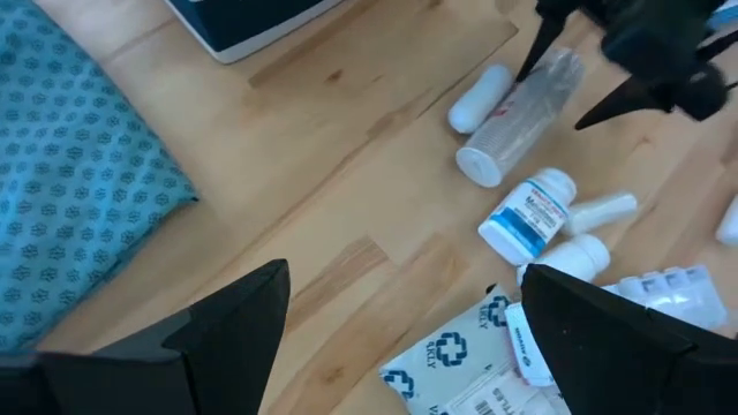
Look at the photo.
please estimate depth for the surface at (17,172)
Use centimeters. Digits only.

26.9

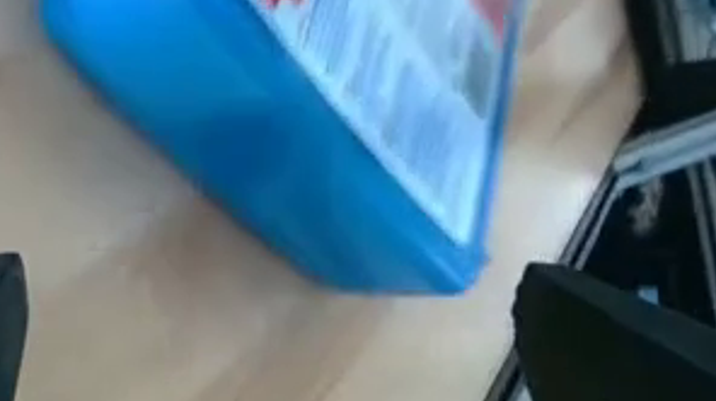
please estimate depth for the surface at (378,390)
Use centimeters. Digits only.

26.8

